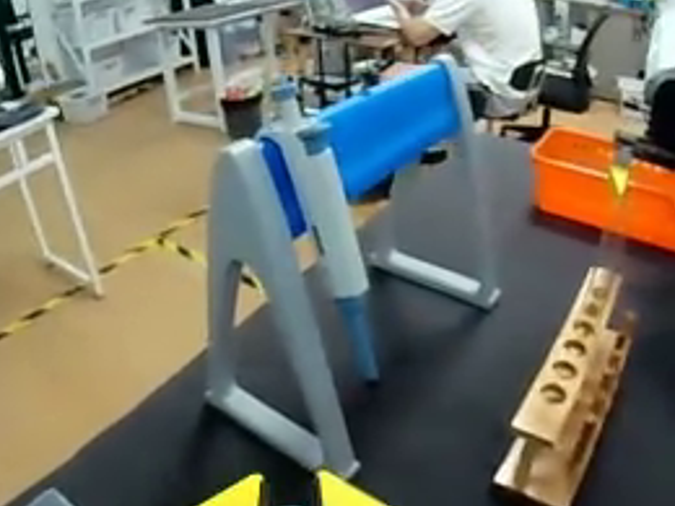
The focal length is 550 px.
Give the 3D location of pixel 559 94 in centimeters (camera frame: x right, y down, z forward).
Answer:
(109.2, -77.2, 246.7)

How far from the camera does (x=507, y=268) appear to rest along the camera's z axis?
2.228 feet

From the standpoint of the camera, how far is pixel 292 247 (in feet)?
1.15

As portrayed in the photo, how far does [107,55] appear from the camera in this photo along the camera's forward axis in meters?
4.15

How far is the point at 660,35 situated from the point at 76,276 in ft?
6.78

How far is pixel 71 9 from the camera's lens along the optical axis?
3851mm

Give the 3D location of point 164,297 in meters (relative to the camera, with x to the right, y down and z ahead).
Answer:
(-0.630, 0.161, 1.947)

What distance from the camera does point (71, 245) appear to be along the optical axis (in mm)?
2301

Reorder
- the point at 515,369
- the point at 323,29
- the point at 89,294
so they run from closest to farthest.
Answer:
1. the point at 515,369
2. the point at 89,294
3. the point at 323,29

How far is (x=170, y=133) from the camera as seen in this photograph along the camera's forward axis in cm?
344.5

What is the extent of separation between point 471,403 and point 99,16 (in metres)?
4.68

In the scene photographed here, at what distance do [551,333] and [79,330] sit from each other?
5.555 ft

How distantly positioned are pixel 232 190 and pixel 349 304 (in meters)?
0.11

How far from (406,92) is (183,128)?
10.832ft

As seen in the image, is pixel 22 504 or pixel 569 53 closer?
pixel 22 504

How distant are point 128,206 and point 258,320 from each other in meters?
2.22

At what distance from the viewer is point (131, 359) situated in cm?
166.7

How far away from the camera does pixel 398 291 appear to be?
2.119ft

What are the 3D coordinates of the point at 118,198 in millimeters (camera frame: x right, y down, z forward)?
(-1130, -290, 2691)

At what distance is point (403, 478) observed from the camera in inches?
16.96

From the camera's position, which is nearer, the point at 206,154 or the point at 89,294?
the point at 89,294

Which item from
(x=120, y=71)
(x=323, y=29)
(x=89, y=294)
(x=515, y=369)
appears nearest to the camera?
(x=515, y=369)

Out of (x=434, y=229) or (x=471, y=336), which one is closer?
(x=471, y=336)
